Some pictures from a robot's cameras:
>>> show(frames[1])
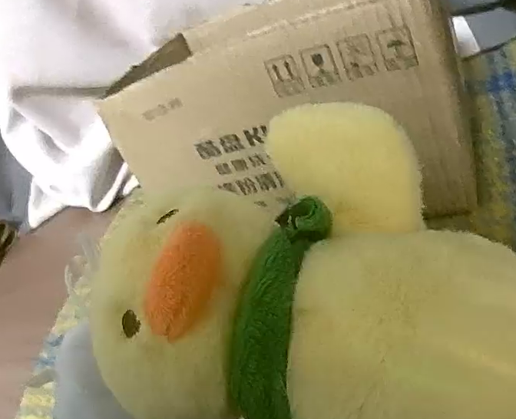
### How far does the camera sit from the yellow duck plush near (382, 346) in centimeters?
The yellow duck plush near (382, 346) sits about 7.6 centimetres away.

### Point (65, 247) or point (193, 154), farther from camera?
Point (65, 247) is deeper.

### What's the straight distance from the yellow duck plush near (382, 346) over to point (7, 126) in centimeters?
Straight line: 59.1 centimetres.

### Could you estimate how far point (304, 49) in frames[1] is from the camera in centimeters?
Its depth is about 24.4 centimetres.

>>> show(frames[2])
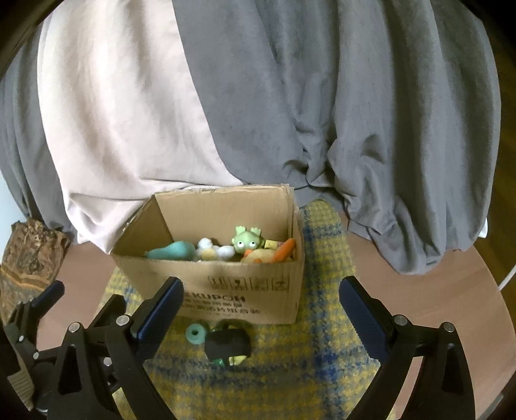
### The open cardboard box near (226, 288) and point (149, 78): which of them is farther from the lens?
Looks like point (149, 78).

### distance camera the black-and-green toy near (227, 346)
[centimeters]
About 20.0 centimetres from the camera.

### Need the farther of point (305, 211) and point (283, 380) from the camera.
Looks like point (305, 211).

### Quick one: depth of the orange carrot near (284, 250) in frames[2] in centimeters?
22.3 centimetres.

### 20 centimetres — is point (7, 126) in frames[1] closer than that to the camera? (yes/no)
No

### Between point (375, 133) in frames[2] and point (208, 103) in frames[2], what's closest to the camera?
The nearer one is point (375, 133) in frames[2].

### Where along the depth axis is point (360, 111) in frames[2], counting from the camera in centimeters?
Its depth is about 24.1 centimetres.

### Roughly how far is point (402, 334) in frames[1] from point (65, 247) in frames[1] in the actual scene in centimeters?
~57.3 centimetres

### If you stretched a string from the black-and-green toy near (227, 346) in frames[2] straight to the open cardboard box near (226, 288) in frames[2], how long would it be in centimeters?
Roughly 7.8 centimetres in a straight line.

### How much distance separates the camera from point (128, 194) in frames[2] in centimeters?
That's 37.8 centimetres.

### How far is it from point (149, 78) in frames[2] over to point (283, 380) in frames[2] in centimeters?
53.0 centimetres

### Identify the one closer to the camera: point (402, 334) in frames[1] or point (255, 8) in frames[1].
Point (402, 334) in frames[1], it seems.

